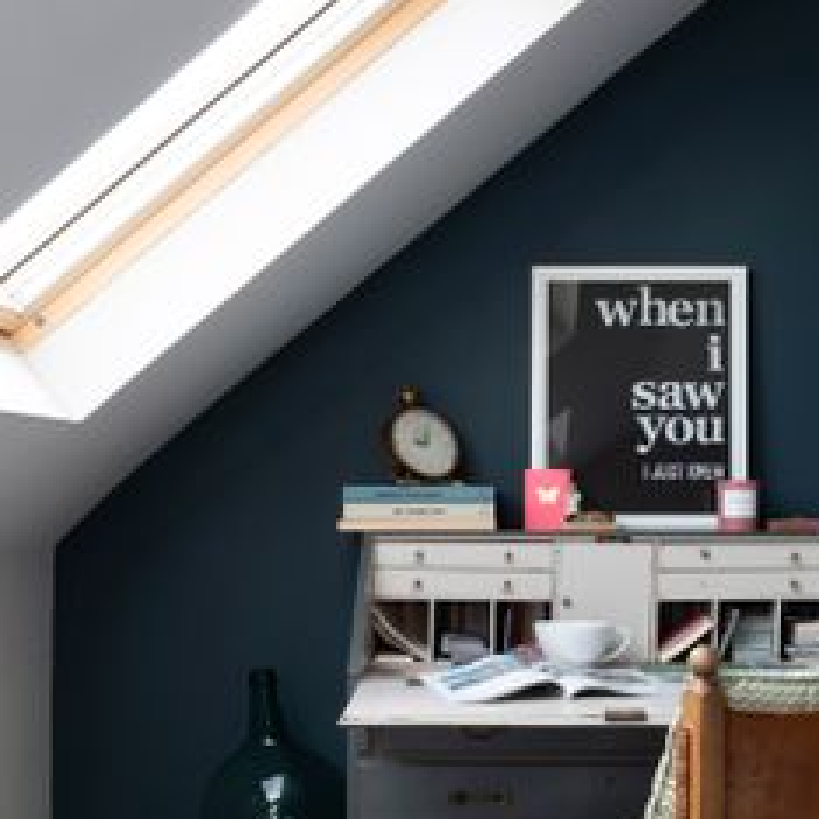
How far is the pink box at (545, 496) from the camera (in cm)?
354.3
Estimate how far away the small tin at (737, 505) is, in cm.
350.2
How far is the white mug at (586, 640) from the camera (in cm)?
327.3
